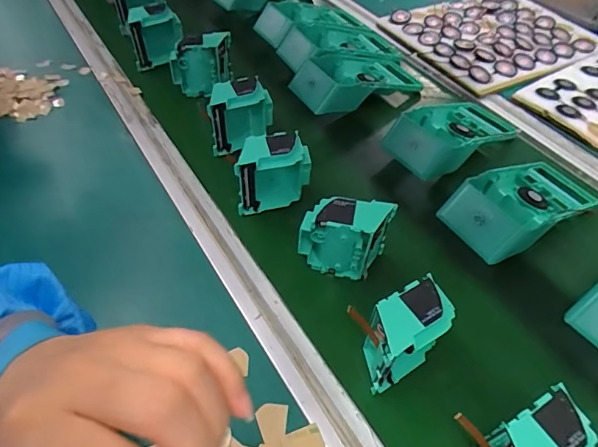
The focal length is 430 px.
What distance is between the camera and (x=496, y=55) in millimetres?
670

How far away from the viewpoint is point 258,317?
38.5 centimetres

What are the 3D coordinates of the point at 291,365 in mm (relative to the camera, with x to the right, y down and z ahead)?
(-6, 117, 356)

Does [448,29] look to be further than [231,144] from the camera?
Yes

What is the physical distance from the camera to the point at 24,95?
58.0cm

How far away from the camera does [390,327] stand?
1.016ft

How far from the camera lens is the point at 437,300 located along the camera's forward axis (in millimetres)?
322

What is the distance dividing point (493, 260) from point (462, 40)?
0.441m

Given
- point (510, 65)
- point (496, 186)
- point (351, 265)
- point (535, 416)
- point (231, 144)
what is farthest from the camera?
point (510, 65)

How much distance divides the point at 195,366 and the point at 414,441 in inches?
10.68

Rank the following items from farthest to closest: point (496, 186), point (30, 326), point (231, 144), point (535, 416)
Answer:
point (231, 144), point (496, 186), point (535, 416), point (30, 326)

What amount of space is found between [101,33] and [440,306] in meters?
0.665

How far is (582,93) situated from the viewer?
619 millimetres

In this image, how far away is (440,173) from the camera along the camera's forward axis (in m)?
0.503

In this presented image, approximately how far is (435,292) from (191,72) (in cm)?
45.2

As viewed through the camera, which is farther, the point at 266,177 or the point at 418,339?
the point at 266,177

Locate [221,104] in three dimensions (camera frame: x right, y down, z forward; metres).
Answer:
(-0.086, -0.131, 0.479)

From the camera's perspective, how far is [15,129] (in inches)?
21.37

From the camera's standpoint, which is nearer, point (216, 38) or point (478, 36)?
point (216, 38)

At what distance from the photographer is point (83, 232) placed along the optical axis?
523 mm

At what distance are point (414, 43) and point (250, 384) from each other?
1.956 ft

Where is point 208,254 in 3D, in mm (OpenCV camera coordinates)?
(-89, 30, 428)

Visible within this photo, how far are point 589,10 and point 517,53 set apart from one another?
6.278 ft
